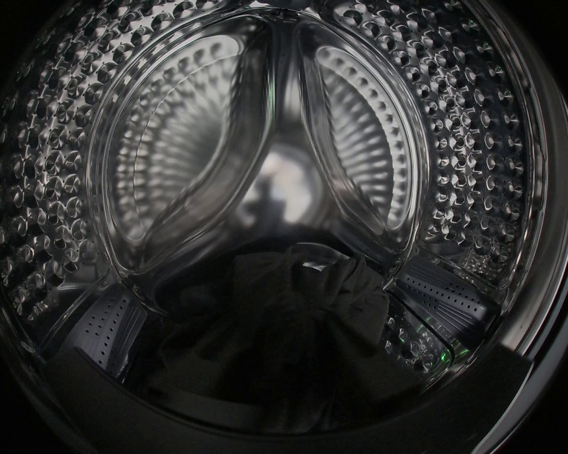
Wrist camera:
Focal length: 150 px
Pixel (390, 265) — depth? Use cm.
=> 22.3 centimetres
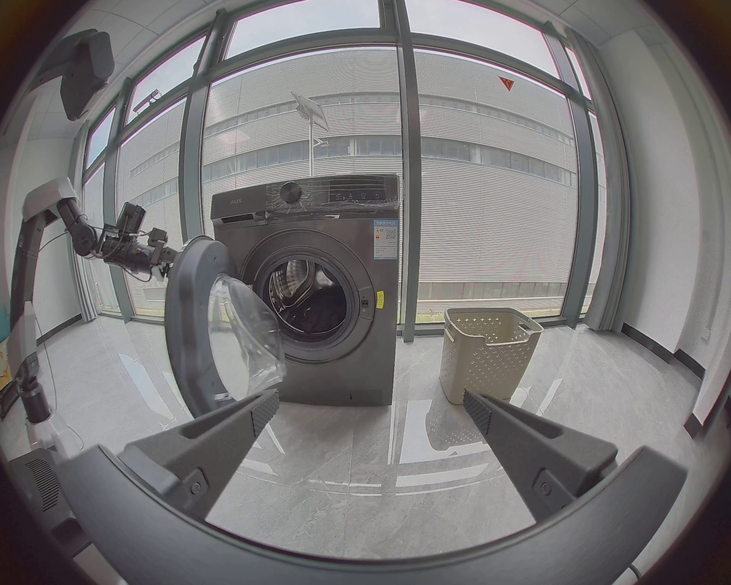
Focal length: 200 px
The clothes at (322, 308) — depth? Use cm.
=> 68.1 centimetres
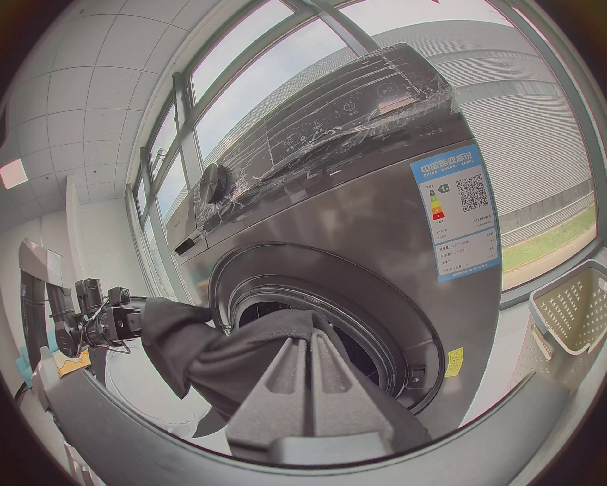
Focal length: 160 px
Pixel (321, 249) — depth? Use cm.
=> 16.9 centimetres
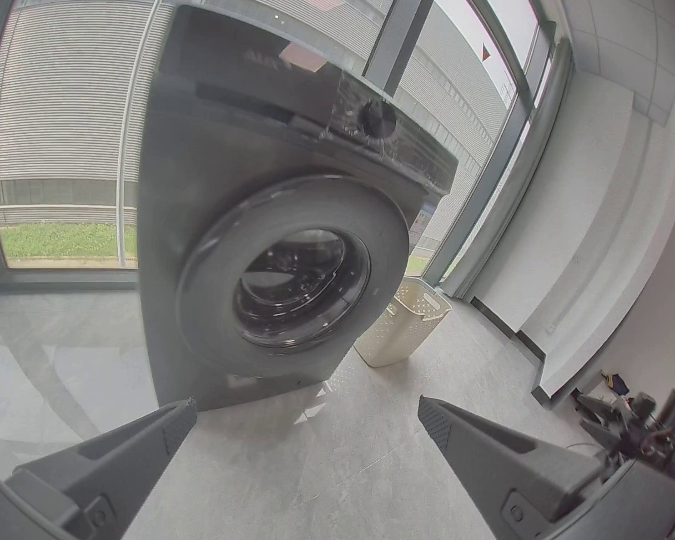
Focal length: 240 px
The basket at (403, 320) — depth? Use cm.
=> 88.0 centimetres
